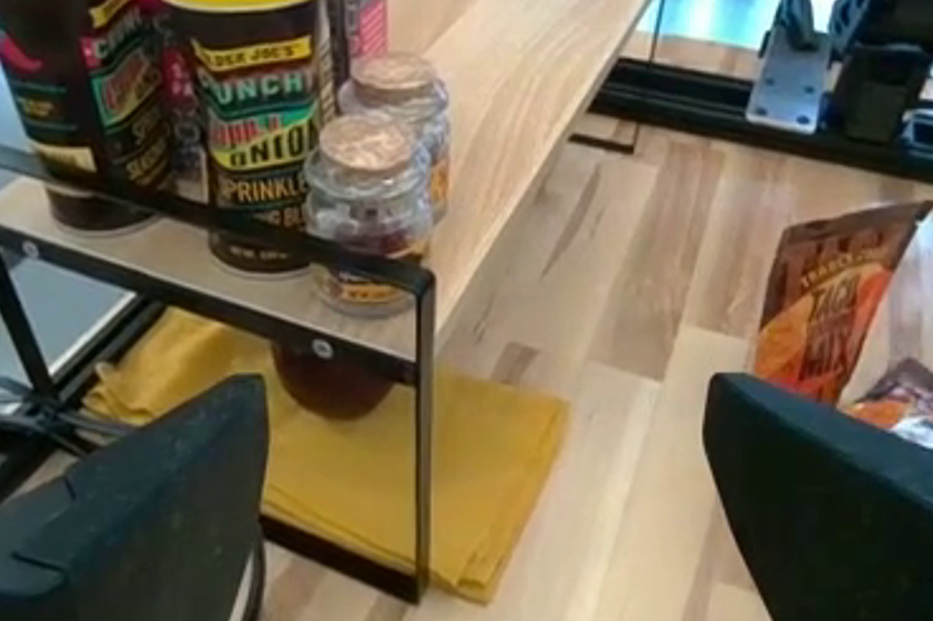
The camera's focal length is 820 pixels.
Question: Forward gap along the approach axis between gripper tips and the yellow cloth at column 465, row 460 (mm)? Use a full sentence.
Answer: In the gripper's forward direction, the gap from the tips to the yellow cloth at column 465, row 460 measures 251 mm.

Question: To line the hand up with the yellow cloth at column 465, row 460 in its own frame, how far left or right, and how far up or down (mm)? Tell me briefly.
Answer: Go 22 mm to the right and 165 mm down.

